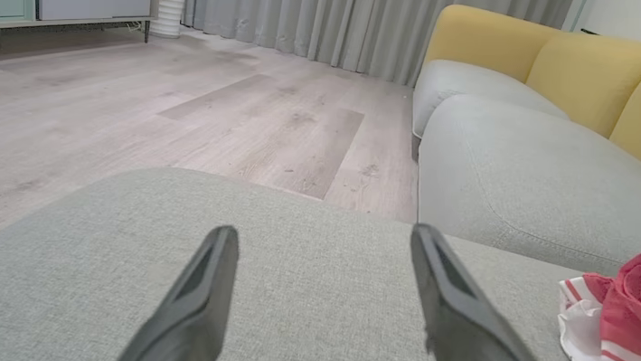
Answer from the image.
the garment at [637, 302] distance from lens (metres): 0.25
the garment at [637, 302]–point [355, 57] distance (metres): 3.54
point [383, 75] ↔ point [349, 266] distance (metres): 3.45
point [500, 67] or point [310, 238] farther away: point [500, 67]
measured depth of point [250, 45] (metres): 3.61
